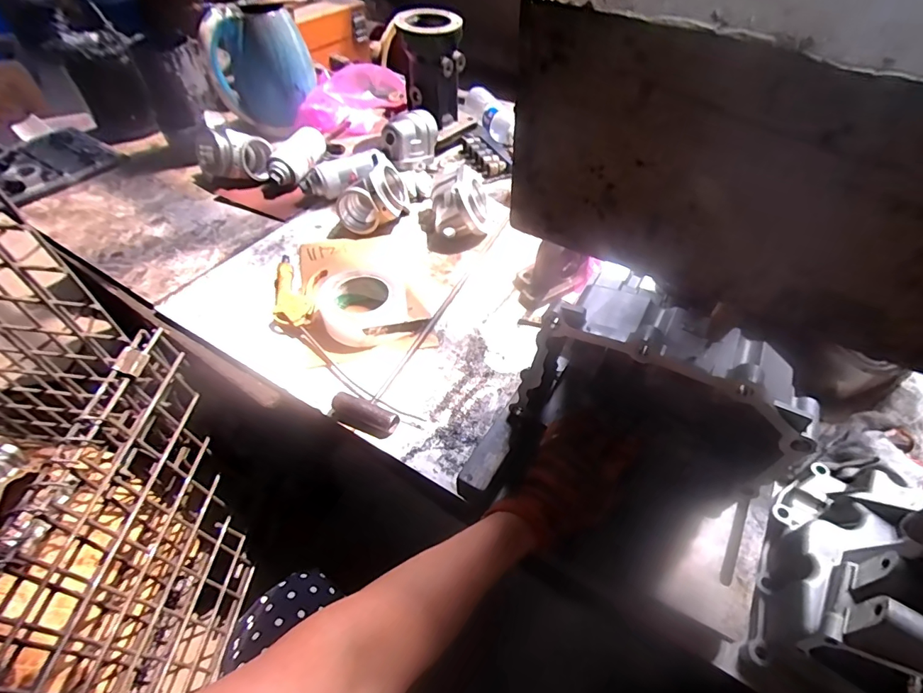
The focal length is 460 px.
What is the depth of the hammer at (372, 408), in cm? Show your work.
Edges: (331, 405), (478, 265)
Actual span across the line of sight ≈ 28.8 cm
Apparent span = √((478 − 331)² + (405 − 265)²) = 203 px
Depth = focal length × actual span ÷ apparent span = 460 × 28.8 ÷ 203 = 65.3 cm
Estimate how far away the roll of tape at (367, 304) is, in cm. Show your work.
Edges: (316, 307), (407, 307)
Actual span across the line of sight ≈ 13.1 cm
Apparent span = 407 − 316 = 91 px
Depth = focal length × actual span ÷ apparent span = 460 × 13.1 ÷ 91 = 66.2 cm
